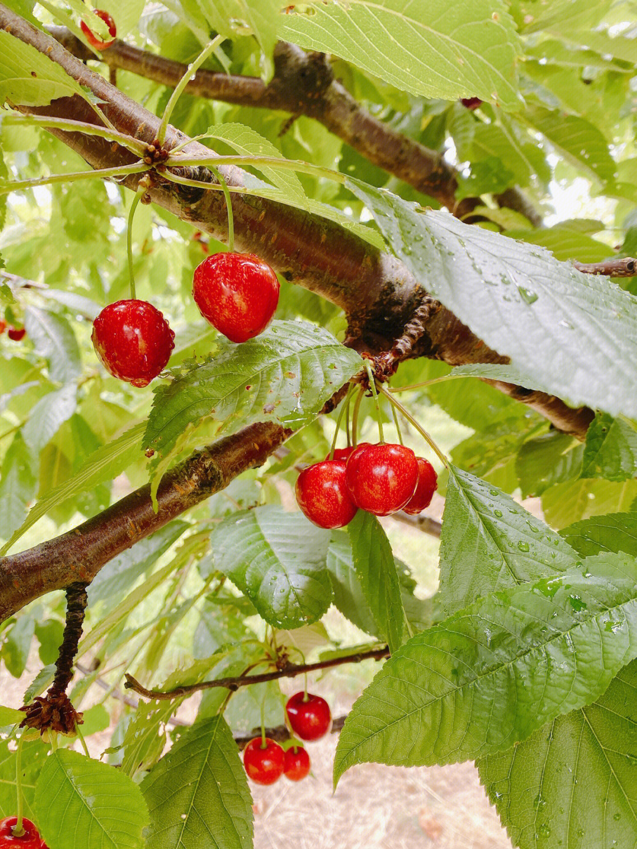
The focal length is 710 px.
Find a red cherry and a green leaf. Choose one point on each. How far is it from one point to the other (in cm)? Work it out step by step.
Red cherry: pixel (236, 294), depth ≈ 19.3 cm
Green leaf: pixel (255, 384), depth ≈ 19.4 cm
Gap in the image plane ≈ 2.5 cm
Depth gap = 19.4 - 19.3 = 0.1 cm
Distance = √(gap in the image plane² + depth gap²) = √(2.5² + 0.1²) = 2.5 cm
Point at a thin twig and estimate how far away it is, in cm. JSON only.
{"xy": [256, 679], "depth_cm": 28.6}
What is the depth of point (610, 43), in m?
0.364
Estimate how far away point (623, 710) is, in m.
0.189
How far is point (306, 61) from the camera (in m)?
0.360
